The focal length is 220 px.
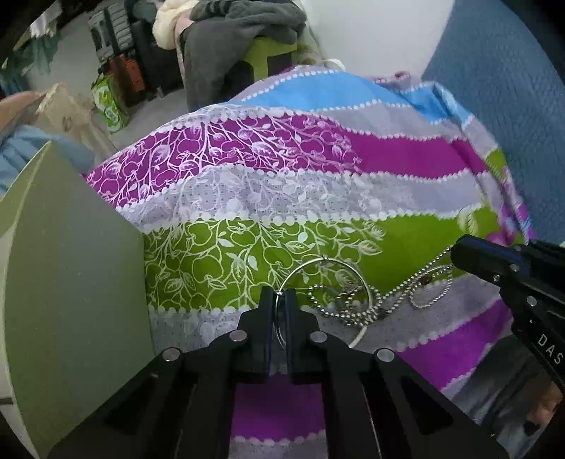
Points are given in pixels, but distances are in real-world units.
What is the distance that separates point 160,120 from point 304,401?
1305 millimetres

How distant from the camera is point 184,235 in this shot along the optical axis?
0.14 m

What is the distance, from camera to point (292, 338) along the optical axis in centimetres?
7.9

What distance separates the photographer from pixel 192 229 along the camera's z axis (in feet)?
0.47

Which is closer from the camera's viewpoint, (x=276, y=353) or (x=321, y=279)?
(x=276, y=353)

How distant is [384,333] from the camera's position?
12.1 cm

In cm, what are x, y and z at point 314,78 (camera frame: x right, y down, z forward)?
(4.9, -21.0, 23.1)

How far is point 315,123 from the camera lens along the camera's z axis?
186 mm

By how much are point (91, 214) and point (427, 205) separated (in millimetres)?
261

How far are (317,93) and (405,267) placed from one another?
230 mm

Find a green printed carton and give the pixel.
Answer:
(109, 102)

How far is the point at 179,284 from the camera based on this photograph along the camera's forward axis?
0.13 m

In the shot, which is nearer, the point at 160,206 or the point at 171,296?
the point at 171,296

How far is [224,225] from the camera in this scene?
0.14 m

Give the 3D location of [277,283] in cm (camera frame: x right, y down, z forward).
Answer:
(0.0, 2.9, 13.3)

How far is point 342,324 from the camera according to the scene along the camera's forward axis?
0.414 feet

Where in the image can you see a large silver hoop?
(325, 279)

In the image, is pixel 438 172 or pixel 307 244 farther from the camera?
pixel 438 172

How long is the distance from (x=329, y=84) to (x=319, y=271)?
243 mm
